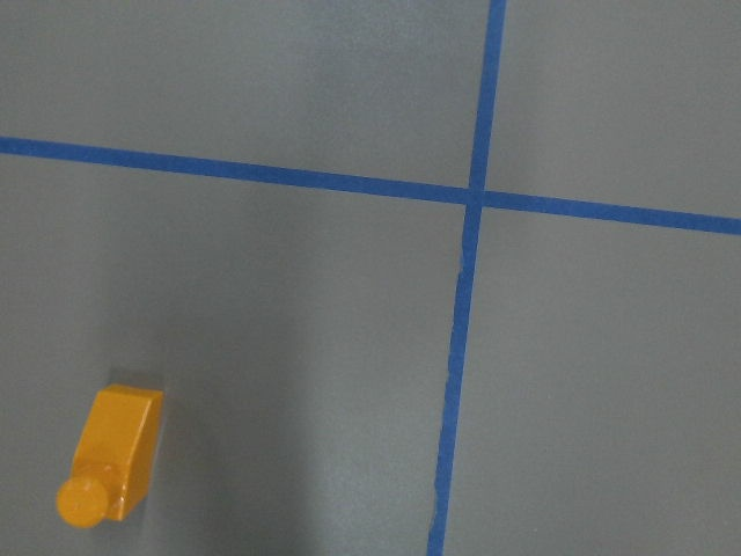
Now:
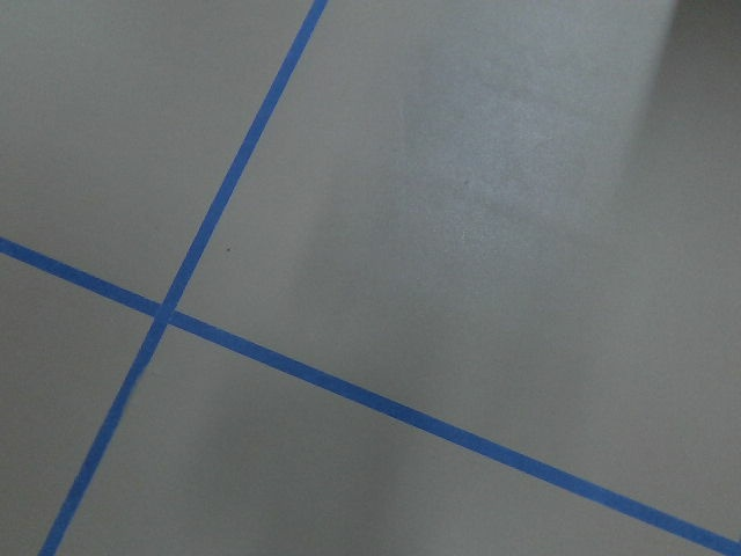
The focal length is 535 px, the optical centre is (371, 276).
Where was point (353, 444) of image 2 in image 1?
[57, 202]
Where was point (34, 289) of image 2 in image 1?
out of view
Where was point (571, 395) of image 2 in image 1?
[273, 88]
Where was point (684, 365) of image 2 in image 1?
[386, 23]
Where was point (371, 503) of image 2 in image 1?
[92, 254]
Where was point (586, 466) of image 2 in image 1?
[304, 156]
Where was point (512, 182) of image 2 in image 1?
out of view
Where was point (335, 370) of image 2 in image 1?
[15, 131]
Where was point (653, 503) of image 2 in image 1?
[379, 174]
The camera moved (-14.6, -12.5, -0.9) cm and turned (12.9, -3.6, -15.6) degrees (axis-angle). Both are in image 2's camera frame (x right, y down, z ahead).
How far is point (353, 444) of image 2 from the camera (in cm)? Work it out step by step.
Match in image 1: (57, 202)
Lens distortion: small
Without the rotation = (57, 202) rotated by (-12.9, 3.6, 15.6) degrees = (120, 249)
Disparity in x = 120 - 353 = -233 px
Pixels from centre = 120 - 371 = -251 px
Depth = (focal length * move right - pixels from centre * move ahead) / disparity = (535 * (-14.6) - (-251) * (-0.9)) / (-233) = (-7811 - 225.9) / (-233) = -8036.9 / (-233) = 34.5 cm
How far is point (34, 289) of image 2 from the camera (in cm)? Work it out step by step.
Match in image 1: out of view, so can't triangulate
Depth by eye: about 36.8 cm
